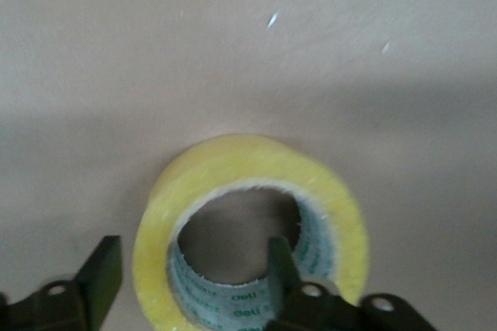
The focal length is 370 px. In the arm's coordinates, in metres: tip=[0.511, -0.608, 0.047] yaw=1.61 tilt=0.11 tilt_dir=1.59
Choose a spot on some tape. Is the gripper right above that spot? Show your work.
Tape: pixel (199, 315)
Where the gripper would land: (189, 229)
Offset right in the image ≈ 0.003 m
Offset up in the image ≈ -0.030 m
Image right, in the arm's axes = (cos(yaw), sin(yaw)) = (cos(1.61), sin(1.61)) = (-0.039, 0.999)
Image up, in the arm's axes = (-sin(yaw), cos(yaw)) = (-0.999, -0.039)
Move = offset right · image right + offset up · image up = 0.003 · (-0.039, 0.999) + (-0.030) · (-0.999, -0.039) = (0.030, 0.004) m
Goal = tip + move = (0.511, -0.608) + (0.030, 0.004) = (0.541, -0.604) m
Length of the move = √(0.030² + 0.004²) = 0.030 m
Lined up (within 0.02 m)? 0.030 ≥ 0.02, so no
